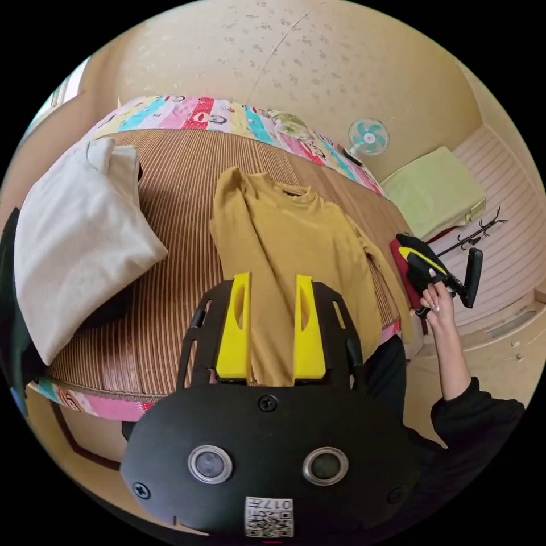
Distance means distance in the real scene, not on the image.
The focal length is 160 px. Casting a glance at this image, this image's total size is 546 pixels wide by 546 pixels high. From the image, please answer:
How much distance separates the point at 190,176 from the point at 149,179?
141 millimetres

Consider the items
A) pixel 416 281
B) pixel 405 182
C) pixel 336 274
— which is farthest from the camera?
pixel 405 182

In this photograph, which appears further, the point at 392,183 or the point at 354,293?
the point at 392,183

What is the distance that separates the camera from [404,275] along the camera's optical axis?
73.8 cm

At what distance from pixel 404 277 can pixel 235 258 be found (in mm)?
905

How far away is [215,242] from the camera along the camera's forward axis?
367 millimetres

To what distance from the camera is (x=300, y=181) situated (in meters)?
0.675

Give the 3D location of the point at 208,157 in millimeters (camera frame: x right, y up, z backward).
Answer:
(-265, 470, -491)

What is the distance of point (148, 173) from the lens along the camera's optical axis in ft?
1.176

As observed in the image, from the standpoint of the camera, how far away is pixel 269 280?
0.360 meters

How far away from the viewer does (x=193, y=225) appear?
14.25 inches

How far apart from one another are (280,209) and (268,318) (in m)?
0.356

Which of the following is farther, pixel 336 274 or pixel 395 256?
pixel 395 256

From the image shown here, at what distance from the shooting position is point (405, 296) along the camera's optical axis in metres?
0.708

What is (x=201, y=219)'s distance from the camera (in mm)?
378

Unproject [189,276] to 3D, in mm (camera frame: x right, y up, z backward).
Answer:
(-185, 4, -312)

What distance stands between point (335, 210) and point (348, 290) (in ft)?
1.204

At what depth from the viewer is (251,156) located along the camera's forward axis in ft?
1.977

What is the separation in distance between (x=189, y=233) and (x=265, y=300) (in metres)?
0.245

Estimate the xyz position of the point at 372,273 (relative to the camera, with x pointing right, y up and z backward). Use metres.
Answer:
(0.406, 0.018, -0.608)

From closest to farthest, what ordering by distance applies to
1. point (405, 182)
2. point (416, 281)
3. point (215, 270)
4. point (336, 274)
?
1. point (215, 270)
2. point (336, 274)
3. point (416, 281)
4. point (405, 182)

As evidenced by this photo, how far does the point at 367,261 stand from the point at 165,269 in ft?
2.348

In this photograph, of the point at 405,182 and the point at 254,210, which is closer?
the point at 254,210
